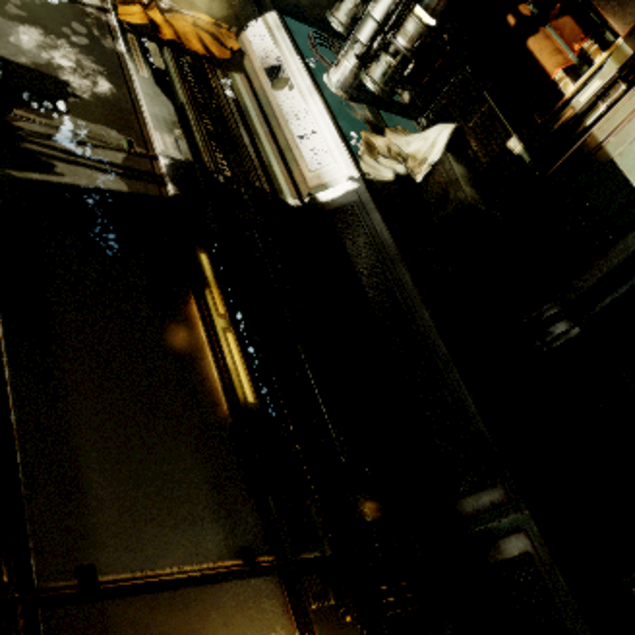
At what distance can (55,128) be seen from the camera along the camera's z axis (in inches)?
194

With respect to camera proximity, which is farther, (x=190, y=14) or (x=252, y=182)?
(x=190, y=14)

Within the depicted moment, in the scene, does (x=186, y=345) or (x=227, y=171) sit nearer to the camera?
(x=186, y=345)

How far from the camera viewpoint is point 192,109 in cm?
629

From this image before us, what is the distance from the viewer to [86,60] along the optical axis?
5811 millimetres

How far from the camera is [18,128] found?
4682 millimetres

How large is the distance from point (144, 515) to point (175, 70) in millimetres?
4858

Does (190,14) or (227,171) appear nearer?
(227,171)

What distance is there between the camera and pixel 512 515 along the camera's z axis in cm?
445

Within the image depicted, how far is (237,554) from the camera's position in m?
3.31

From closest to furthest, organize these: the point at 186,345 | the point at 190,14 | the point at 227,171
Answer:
the point at 186,345 < the point at 227,171 < the point at 190,14

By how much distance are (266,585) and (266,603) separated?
0.34 feet

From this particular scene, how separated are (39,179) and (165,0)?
3719 mm

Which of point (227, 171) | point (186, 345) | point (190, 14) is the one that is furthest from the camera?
point (190, 14)

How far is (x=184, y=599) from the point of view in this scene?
2.95m

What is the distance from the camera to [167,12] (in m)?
7.13

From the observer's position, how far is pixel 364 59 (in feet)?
24.0

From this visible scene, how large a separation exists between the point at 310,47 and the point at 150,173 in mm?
3499

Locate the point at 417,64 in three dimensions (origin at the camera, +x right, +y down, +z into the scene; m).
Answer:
(1.24, -3.15, 8.93)

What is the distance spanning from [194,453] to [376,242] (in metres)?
3.07

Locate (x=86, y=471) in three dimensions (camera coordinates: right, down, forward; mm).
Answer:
(-1240, 825, 3136)

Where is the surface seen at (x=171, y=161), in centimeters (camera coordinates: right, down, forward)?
(-125, -124, 547)

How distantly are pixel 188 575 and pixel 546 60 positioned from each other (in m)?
6.57
